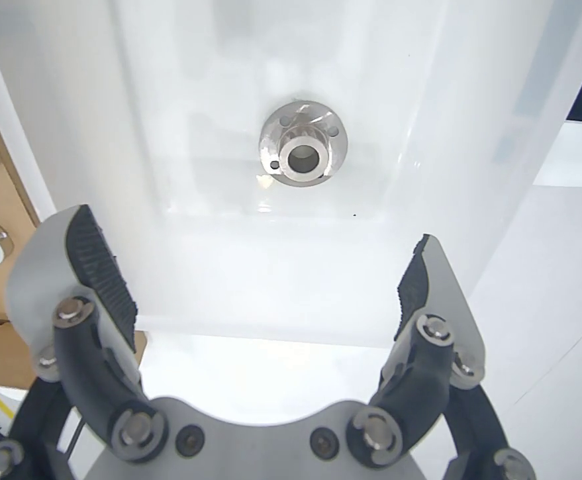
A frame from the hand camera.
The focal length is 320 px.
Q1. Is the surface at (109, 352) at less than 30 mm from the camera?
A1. no

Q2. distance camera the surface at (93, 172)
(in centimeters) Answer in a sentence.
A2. The surface at (93, 172) appears at a camera distance of 21.7 cm.

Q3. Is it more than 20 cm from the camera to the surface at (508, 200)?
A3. yes

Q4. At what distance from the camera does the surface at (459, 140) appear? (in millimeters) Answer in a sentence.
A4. The estimated depth of the surface at (459, 140) from the camera is 207 mm.

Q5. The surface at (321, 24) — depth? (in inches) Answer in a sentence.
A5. In camera coordinates, the surface at (321, 24) has a depth of 6.4 in.

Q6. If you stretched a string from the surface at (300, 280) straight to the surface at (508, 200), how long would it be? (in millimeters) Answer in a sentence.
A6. The surface at (300, 280) and the surface at (508, 200) sit about 168 mm from each other.

